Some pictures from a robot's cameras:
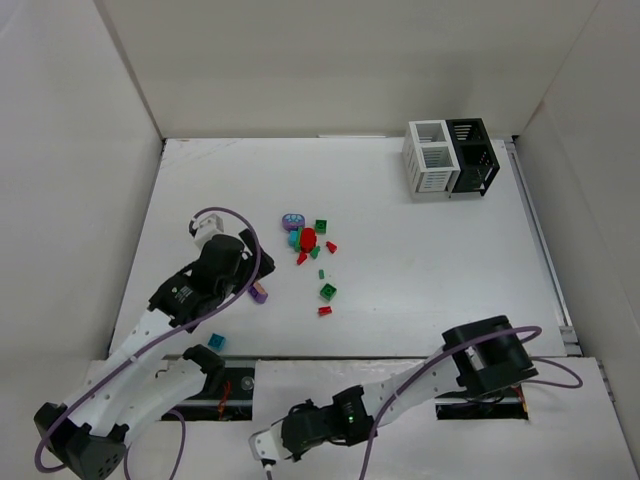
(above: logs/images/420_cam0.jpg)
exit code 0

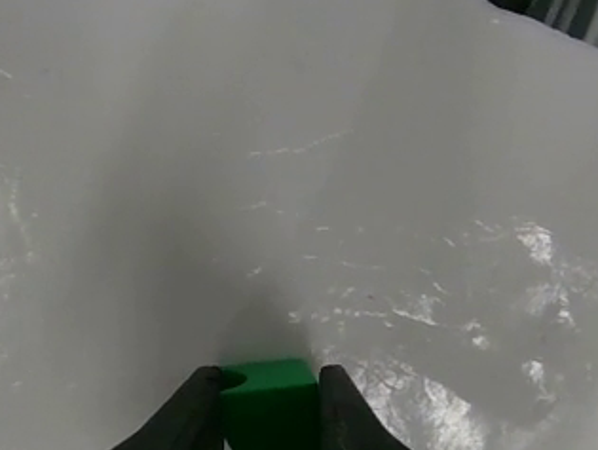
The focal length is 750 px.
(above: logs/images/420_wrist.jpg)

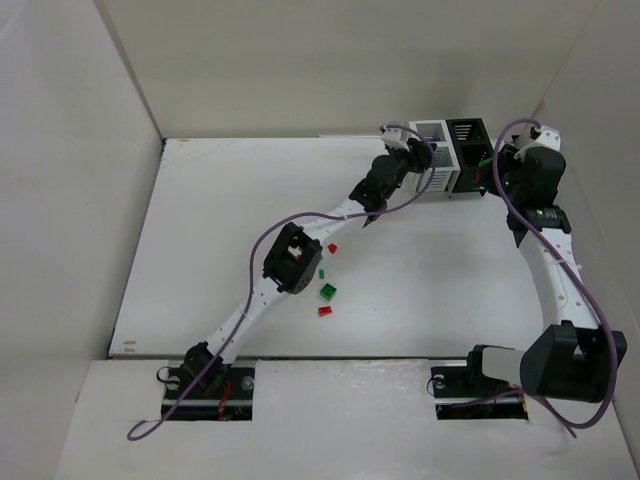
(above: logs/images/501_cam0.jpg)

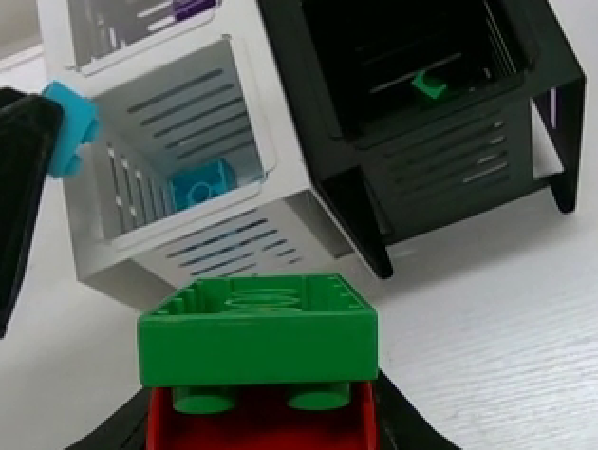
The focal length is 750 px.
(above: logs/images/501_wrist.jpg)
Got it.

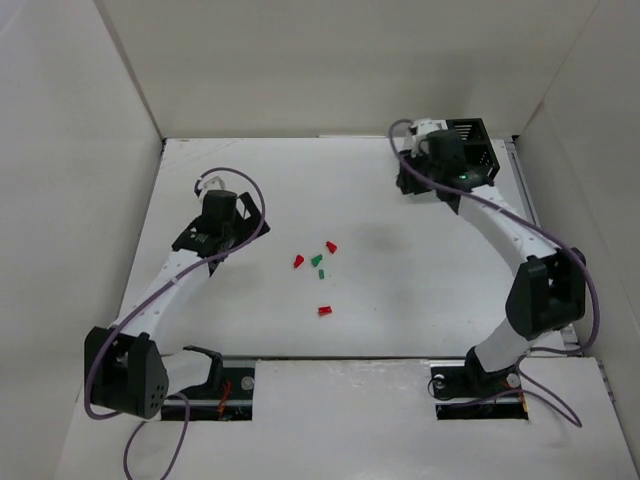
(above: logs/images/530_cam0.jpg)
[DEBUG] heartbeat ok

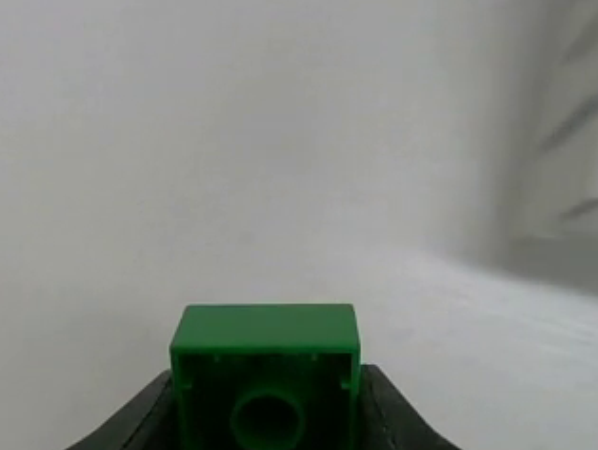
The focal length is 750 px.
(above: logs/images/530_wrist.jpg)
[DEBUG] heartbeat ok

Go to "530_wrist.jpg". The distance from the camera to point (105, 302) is 321 mm.
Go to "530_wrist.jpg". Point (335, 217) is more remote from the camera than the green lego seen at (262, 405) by 184 mm.
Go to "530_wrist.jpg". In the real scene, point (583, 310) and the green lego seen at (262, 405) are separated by 212 mm, point to point.
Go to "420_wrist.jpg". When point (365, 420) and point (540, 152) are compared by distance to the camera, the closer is point (365, 420).
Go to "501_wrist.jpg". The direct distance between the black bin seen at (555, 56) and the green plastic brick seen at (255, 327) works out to 224 mm.
